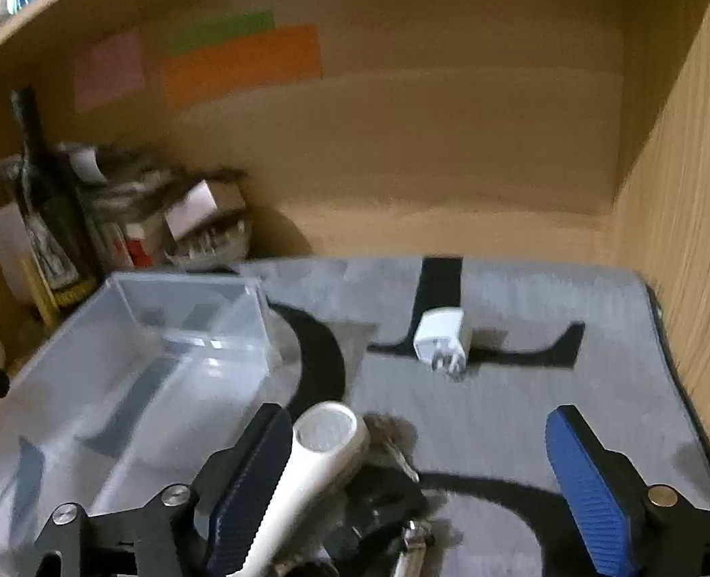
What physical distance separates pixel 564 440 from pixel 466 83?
0.39m

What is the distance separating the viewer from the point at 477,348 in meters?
0.32

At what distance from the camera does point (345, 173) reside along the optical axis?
463mm

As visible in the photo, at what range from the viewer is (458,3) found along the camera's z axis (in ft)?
1.10

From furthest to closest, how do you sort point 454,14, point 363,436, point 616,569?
point 454,14 → point 363,436 → point 616,569

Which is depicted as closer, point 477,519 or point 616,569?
point 616,569

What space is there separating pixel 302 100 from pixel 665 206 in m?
0.38

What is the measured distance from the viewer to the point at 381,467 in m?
0.24

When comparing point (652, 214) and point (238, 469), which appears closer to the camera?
point (238, 469)

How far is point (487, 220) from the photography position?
45.1 centimetres

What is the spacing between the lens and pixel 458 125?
40.4 centimetres

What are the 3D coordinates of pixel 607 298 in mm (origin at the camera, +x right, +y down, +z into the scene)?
(217, 7, 312)

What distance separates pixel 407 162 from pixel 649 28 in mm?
291

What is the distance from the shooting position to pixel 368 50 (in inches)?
15.08

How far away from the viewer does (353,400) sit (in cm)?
28.9

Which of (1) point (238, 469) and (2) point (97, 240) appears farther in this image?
(2) point (97, 240)

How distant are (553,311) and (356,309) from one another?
178mm

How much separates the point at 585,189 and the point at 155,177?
0.49 metres

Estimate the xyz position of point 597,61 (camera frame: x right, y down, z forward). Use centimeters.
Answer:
(23.5, -23.8, 32.3)

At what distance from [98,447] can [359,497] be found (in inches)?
8.43

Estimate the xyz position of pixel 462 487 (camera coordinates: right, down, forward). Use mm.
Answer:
(59, 115, 215)

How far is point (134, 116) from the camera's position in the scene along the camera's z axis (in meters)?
0.47

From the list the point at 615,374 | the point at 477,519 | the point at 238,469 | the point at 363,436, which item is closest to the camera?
the point at 238,469
